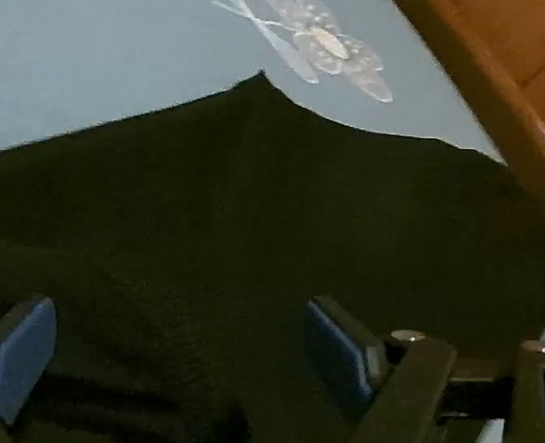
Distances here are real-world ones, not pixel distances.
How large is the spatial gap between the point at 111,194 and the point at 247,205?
84 mm

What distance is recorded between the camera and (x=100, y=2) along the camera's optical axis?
337mm

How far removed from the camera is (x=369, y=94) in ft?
1.832

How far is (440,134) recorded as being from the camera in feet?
2.090

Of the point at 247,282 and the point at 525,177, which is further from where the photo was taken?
the point at 525,177

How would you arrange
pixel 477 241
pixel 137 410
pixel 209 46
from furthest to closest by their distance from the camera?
pixel 477 241 → pixel 209 46 → pixel 137 410

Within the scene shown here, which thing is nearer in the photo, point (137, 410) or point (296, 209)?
point (137, 410)

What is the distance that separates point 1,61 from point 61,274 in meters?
0.141

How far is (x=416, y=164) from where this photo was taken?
46.1 cm

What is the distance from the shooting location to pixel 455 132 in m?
0.680

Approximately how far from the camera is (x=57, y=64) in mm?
279

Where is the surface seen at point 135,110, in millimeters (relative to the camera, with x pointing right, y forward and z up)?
(-71, 305, 58)

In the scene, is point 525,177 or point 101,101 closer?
point 101,101

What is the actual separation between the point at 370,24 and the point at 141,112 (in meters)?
0.479

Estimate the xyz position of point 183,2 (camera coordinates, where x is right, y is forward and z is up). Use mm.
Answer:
(-62, 409, 157)

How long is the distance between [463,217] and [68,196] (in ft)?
1.113

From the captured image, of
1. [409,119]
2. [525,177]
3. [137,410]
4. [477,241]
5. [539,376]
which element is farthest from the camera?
[525,177]

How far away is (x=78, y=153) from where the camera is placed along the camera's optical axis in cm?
23.6

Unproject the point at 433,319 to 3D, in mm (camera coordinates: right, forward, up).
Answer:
(106, 386, -65)

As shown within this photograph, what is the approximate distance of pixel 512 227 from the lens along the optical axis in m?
0.506

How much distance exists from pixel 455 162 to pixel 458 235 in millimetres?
74

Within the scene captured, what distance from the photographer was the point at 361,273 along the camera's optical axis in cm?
35.4
